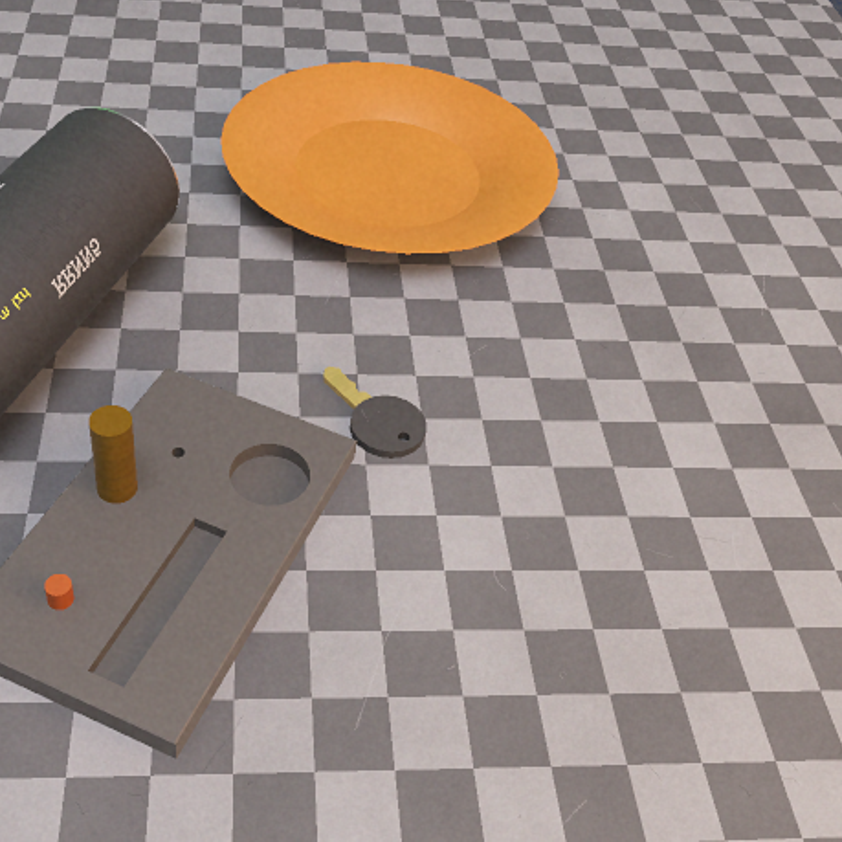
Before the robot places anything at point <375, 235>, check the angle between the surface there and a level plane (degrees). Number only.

20

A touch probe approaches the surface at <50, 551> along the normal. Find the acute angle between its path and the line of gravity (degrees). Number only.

0

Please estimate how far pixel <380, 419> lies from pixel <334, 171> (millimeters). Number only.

143

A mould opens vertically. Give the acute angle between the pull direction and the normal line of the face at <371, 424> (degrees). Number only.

0

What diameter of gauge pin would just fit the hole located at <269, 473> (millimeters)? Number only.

25

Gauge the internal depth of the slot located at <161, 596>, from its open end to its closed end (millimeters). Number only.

4

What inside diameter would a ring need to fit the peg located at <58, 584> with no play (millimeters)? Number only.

7

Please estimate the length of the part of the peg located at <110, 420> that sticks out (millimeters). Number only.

30

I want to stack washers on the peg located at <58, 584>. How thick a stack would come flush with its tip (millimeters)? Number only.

7

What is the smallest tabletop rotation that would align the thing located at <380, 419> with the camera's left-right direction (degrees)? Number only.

29

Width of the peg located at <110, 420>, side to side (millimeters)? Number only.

12

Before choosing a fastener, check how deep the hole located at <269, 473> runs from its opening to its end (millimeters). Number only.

6

